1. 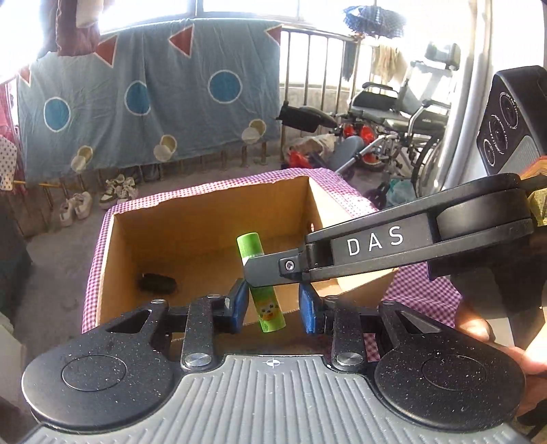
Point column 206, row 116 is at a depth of 1.38 m.
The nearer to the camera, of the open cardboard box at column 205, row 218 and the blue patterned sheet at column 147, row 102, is the open cardboard box.
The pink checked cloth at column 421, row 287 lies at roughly 0.35 m from the camera.
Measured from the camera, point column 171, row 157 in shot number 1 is 1.44 m away.
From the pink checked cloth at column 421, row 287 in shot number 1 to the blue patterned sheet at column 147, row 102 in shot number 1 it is 1.48 m.
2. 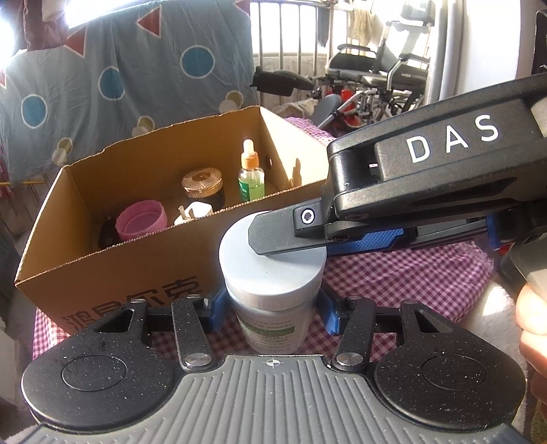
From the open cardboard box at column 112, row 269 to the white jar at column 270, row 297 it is 0.13 m.
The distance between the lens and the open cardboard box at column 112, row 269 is 0.15 m.
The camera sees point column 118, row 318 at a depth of 0.08 m.
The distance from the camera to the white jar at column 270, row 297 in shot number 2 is 0.10 m.
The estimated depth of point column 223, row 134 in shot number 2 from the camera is 0.34 m.
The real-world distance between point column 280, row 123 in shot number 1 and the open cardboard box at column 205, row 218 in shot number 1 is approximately 1.43 m.
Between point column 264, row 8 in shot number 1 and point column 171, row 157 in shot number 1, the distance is 1.20 m.
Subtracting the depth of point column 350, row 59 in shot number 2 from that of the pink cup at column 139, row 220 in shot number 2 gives -0.94 m.
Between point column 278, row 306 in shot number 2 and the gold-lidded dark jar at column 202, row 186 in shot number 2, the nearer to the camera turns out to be point column 278, row 306 in shot number 2.
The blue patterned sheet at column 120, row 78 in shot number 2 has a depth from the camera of 1.05 m.
